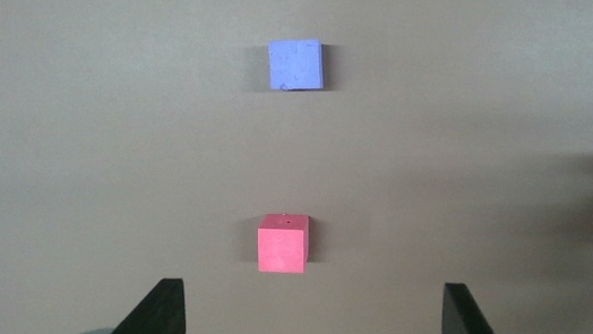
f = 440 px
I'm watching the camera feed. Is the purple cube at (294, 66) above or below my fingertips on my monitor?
Above
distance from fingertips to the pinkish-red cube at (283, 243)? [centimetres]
~41.3 centimetres
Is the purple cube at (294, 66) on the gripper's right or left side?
Left
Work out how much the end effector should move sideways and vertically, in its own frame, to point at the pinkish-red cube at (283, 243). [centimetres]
Left 6.6 centimetres and down 10.5 centimetres
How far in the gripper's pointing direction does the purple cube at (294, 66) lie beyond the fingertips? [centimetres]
~38.2 centimetres
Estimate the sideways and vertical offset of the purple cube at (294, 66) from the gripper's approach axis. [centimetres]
Left 4.8 centimetres and up 12.1 centimetres
